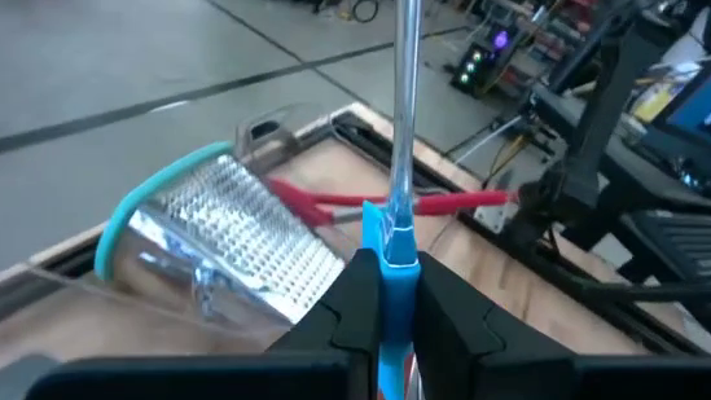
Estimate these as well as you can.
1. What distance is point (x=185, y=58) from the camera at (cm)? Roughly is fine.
About 249 cm.
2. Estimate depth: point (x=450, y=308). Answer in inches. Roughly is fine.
About 3 in.
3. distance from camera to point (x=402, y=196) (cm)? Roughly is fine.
About 9 cm.
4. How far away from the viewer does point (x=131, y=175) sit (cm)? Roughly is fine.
About 163 cm.
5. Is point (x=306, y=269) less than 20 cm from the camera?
No.
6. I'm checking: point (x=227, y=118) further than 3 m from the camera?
No.
